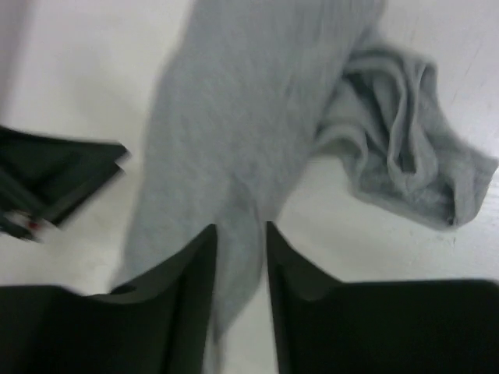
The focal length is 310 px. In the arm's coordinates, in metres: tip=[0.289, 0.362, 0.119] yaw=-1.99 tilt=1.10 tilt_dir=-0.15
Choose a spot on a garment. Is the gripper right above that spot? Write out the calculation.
Garment: pixel (414, 164)
Spot straight below the gripper: (302, 232)
Gap right in the picture ≈ 0.077 m
Gap up in the picture ≈ 0.038 m
Picture right, in the arm's axes = (cos(yaw), sin(yaw)) = (cos(-1.99), sin(-1.99)) = (-0.407, -0.913)
Picture up, in the arm's axes = (-sin(yaw), cos(yaw)) = (0.913, -0.407)
Move = gap right × picture right + gap up × picture up = 0.077 × (-0.407, -0.913) + 0.038 × (0.913, -0.407) = (0.003, -0.086) m
New position = tip + move = (0.289, 0.362) + (0.003, -0.086) = (0.292, 0.276) m
Distance to move = √(0.003² + (-0.086)²) = 0.086 m
Lined up (within 0.02 m)? 0.086 ≥ 0.02, so no
